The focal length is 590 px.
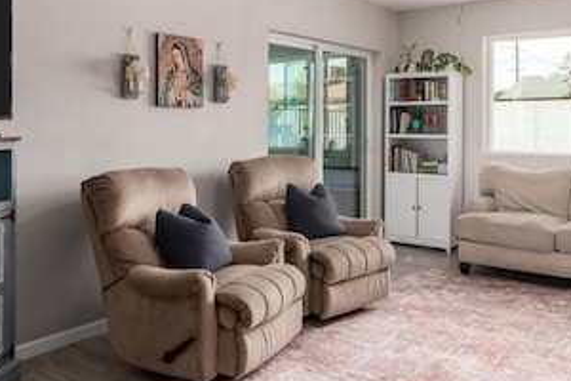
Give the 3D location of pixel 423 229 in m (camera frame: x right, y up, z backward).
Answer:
(1.39, -0.37, -5.95)

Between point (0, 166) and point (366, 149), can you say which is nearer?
point (0, 166)

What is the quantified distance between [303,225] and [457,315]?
46.7 inches

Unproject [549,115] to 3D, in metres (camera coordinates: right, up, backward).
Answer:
(2.58, 0.74, -5.61)

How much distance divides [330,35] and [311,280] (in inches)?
101

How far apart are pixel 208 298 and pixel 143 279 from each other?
1.17 feet

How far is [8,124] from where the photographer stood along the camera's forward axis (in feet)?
10.4

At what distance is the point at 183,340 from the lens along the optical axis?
9.53 feet

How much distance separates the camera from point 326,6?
17.3ft

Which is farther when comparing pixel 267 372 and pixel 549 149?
pixel 549 149

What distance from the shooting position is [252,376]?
312 centimetres

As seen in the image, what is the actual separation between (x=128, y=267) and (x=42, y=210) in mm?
683

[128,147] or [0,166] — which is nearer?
[0,166]

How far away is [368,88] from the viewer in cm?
615

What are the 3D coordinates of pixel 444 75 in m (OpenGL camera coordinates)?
(1.58, 1.15, -5.70)

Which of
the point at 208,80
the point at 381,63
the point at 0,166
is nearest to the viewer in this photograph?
the point at 0,166

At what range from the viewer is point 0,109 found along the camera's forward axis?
2874mm

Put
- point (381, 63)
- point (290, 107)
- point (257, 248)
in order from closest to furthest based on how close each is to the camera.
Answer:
point (257, 248) < point (290, 107) < point (381, 63)

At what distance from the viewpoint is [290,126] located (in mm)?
5269

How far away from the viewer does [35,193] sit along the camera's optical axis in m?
3.33

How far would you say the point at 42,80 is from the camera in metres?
3.27

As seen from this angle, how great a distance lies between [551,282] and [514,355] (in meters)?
1.69

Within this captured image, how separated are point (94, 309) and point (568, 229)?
3.44m
